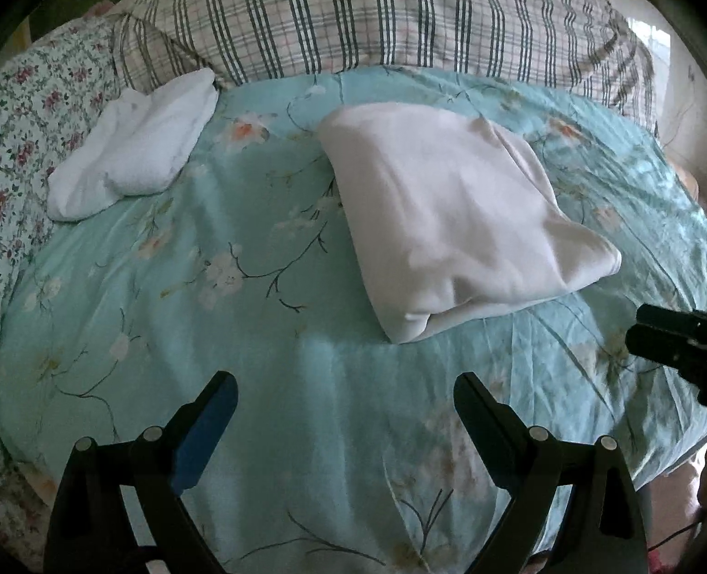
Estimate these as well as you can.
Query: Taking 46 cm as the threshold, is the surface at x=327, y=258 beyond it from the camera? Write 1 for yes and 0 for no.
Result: 0
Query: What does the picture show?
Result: Black gripper parts reach over a teal flowered sheet with two pale folded cloths on it, and plaid and floral fabrics lie behind.
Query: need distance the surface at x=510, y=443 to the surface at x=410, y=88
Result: Roughly 54.2 cm.
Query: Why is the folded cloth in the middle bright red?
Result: The folded cloth in the middle is not red; it is white or off-white.
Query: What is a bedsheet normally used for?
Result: It is used to cover a mattress so someone can sleep on it comfortably.
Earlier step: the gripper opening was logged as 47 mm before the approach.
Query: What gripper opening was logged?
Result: The logged gripper opening was 47 mm.
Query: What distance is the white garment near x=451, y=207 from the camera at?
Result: About 19.1 cm from the camera.
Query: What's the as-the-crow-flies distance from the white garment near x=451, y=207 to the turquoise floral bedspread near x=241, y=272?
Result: roughly 17.8 cm
